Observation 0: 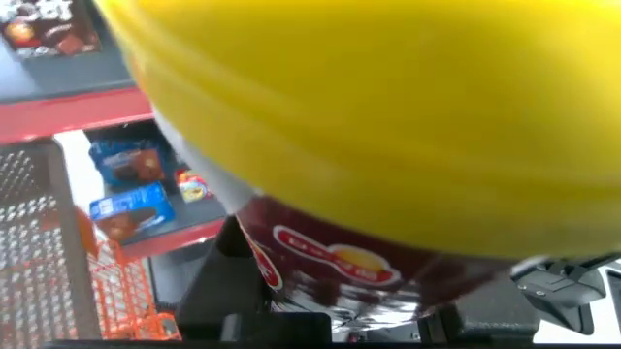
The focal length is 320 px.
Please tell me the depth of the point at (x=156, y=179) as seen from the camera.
75.4 cm, roughly.
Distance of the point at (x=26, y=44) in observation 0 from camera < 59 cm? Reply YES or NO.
YES.
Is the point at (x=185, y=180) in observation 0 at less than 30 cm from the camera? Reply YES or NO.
NO.
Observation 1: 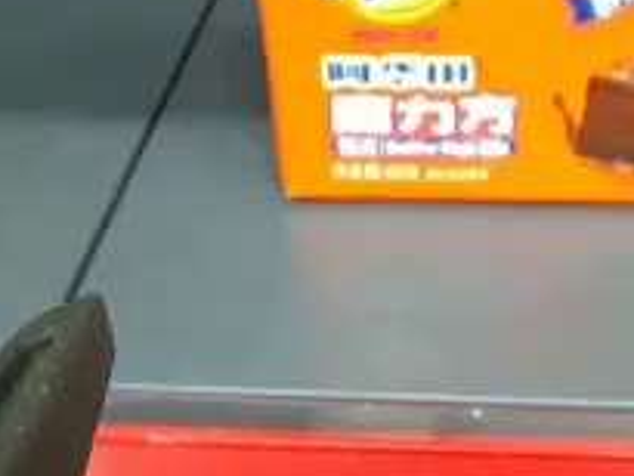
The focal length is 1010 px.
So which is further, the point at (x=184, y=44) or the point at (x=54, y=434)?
The point at (x=184, y=44) is further away.
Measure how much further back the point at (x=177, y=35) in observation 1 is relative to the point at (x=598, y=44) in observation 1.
Approximately 12.5 cm.
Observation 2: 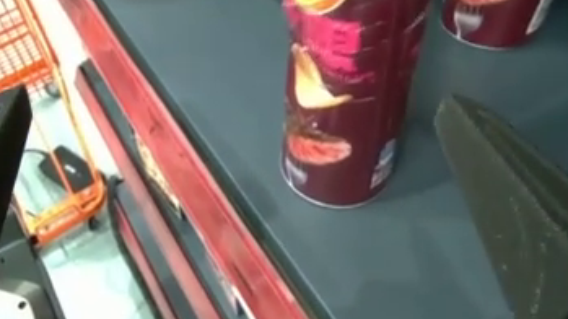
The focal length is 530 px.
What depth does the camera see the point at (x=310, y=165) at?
Its depth is about 29.8 cm.
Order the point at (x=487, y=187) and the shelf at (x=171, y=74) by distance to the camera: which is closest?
The closer one is the point at (x=487, y=187).
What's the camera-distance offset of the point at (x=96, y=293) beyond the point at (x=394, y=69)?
Something like 93.4 cm.
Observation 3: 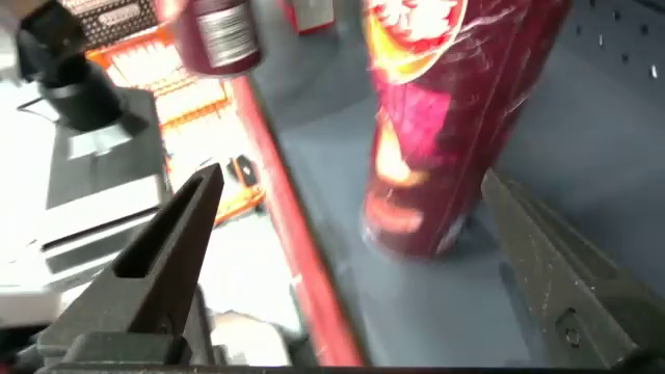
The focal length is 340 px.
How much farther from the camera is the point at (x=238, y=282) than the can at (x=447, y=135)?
The point at (x=238, y=282) is farther by 98.9 cm.
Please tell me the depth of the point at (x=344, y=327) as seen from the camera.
Estimated at 20.9 cm.
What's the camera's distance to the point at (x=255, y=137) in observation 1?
Its depth is about 31.6 cm.
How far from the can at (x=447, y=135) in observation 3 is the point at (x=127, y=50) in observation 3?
I get 82.9 cm.
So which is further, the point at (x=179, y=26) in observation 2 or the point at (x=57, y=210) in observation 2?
The point at (x=57, y=210) in observation 2, by depth.
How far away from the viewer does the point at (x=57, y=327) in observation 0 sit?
The camera is 32.8 cm from the point at (x=57, y=327) in observation 0.
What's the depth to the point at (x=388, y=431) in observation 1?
Depth: 22.9 cm.
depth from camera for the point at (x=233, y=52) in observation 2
Looks like 39.9 cm.
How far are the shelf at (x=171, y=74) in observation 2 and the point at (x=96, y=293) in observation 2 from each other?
~92.4 cm
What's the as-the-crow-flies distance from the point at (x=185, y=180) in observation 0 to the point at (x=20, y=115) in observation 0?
Roughly 39.9 cm in a straight line.
